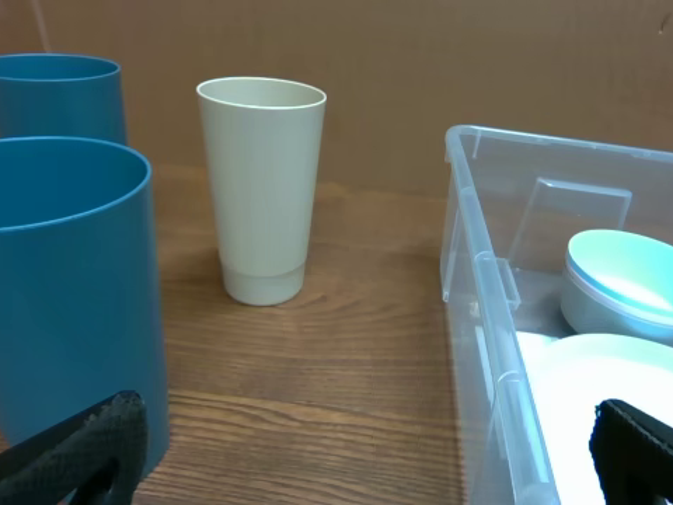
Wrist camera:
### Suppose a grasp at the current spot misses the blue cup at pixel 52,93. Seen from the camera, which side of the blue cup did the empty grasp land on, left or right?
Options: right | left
right

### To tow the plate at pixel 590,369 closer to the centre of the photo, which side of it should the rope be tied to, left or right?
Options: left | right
left

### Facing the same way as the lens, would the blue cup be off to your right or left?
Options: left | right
left

